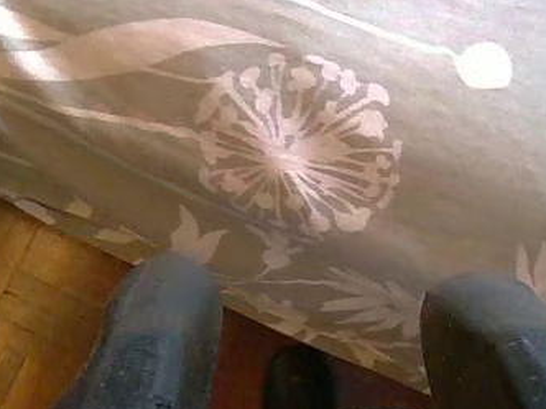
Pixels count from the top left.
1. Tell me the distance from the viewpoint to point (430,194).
Around 256 millimetres.
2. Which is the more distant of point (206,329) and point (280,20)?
Point (280,20).
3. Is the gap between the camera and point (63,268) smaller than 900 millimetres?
Yes.
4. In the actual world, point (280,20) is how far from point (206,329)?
Around 196 millimetres.
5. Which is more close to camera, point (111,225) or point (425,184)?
Point (425,184).
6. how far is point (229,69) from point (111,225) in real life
Around 139 millimetres.
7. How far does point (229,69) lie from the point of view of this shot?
Around 259 millimetres.
